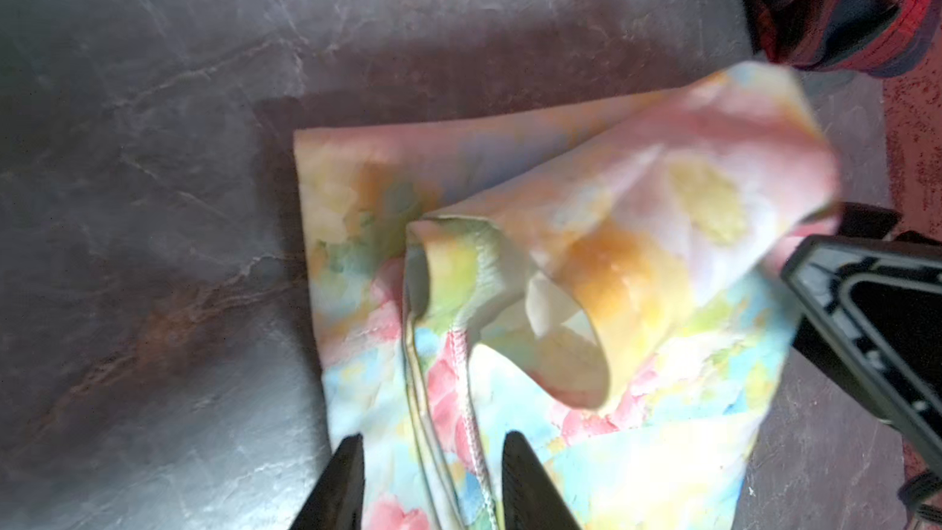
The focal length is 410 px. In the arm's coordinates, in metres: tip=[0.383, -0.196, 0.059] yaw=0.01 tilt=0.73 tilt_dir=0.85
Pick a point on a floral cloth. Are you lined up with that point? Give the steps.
Floral cloth: pixel (479, 315)
Spot straight below the gripper: (363, 403)
Gap right in the image ≈ 0.029 m
Gap up in the image ≈ 0.027 m
Image right, in the arm's axes = (cos(yaw), sin(yaw)) = (cos(0.01), sin(0.01)) = (1.000, 0.010)
Image up, in the arm's axes = (-sin(yaw), cos(yaw)) = (-0.010, 1.000)
Move = gap right × image right + gap up × image up = 0.029 × (1.000, 0.010) + 0.027 × (-0.010, 1.000) = (0.029, 0.027) m
Target = tip + move = (0.383, -0.196) + (0.029, 0.027) = (0.412, -0.169) m
Length of the move = √(0.029² + 0.027²) = 0.040 m
Lined up (within 0.02 m)? 0.040 ≥ 0.02, so no
